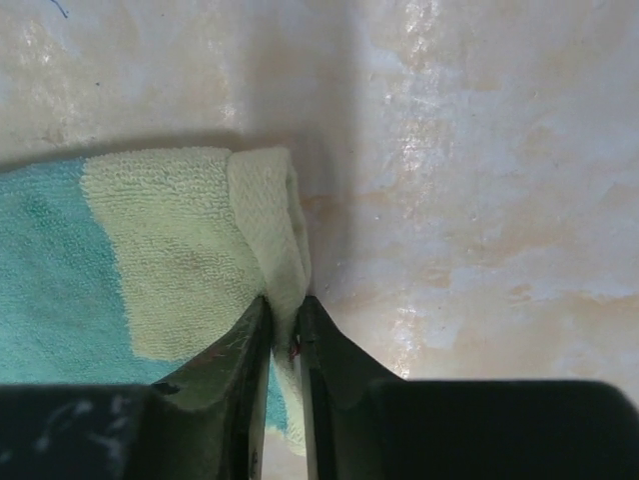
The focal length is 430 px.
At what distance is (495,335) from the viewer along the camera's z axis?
15.7cm

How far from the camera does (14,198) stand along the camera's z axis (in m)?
0.121

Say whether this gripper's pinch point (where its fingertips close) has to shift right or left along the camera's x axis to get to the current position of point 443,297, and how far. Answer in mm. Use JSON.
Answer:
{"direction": "right", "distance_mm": 53}

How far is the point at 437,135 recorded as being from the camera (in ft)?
0.382

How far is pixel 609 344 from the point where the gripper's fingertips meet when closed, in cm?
11.8

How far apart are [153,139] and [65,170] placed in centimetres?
2.7

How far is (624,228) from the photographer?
0.433ft

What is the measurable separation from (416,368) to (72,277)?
128 millimetres

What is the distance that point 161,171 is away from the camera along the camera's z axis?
11.6cm

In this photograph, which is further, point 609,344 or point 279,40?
point 609,344

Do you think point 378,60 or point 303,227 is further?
point 303,227

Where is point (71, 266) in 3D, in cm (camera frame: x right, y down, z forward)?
(-8.1, 0.9, 13.6)

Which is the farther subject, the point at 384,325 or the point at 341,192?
the point at 384,325

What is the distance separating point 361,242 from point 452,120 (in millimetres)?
44

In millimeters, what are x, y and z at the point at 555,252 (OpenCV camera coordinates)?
(73, 4, 137)

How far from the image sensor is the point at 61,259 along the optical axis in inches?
5.27

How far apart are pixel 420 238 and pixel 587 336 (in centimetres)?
7.6

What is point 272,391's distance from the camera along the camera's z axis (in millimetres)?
164

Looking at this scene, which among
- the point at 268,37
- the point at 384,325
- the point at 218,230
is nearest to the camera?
the point at 268,37

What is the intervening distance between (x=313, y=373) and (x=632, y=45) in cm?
10.5

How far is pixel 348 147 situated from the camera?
118mm

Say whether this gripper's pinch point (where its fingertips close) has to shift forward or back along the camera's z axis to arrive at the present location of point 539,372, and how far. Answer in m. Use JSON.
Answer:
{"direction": "forward", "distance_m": 0.020}

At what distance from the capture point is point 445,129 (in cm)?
11.5

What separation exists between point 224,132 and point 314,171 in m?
0.027

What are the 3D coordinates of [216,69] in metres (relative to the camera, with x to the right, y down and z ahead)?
(-0.026, -0.043, 0.107)

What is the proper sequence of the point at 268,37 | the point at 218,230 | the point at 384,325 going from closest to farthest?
the point at 268,37 < the point at 218,230 < the point at 384,325

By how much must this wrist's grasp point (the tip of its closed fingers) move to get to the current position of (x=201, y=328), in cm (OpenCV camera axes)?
(-3.0, 1.0, 0.1)
